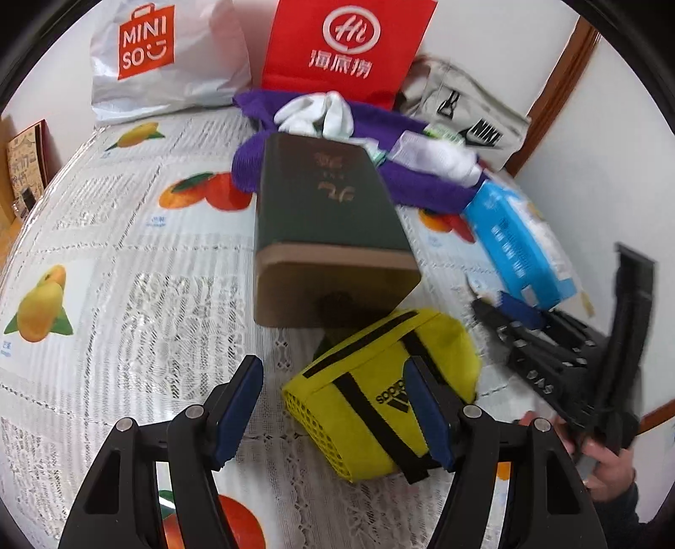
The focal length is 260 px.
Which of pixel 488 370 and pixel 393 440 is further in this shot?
pixel 488 370

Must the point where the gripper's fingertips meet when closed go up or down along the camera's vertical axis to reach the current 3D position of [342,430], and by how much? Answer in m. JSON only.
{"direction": "down", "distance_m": 0.026}

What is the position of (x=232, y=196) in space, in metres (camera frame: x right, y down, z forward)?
(-0.083, -0.080, 0.192)

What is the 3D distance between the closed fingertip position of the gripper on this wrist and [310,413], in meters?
0.032

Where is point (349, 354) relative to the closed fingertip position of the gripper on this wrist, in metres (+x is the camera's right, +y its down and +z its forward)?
(0.009, -0.003, 0.002)

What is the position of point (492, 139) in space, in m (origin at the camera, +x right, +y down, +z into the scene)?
(0.334, -0.323, 0.396)

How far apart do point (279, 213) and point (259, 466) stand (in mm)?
124

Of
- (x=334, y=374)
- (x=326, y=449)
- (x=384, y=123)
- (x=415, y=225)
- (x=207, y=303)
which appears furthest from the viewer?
(x=384, y=123)

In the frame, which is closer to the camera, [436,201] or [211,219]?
[211,219]

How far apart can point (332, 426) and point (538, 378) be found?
12.5cm

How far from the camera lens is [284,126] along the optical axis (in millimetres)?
235

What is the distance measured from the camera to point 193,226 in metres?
0.167

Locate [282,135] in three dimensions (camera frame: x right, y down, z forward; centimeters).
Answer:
(-3.5, -10.9, 15.2)

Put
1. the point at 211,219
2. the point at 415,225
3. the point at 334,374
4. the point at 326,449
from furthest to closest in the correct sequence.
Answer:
the point at 415,225 > the point at 211,219 > the point at 334,374 > the point at 326,449

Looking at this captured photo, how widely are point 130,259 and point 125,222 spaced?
1.65 inches

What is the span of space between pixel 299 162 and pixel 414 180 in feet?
0.439

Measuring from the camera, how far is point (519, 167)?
0.588m

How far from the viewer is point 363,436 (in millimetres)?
105

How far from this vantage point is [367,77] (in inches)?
11.99

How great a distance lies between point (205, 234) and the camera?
167mm

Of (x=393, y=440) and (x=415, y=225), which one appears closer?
(x=393, y=440)

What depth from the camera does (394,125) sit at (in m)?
0.356

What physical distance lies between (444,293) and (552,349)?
0.103 metres

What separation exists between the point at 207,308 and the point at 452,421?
13.7 cm

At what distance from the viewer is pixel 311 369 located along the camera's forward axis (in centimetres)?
12.3

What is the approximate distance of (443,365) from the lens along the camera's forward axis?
139 mm

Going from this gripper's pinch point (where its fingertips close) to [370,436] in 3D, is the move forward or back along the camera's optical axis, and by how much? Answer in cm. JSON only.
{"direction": "back", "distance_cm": 2.5}
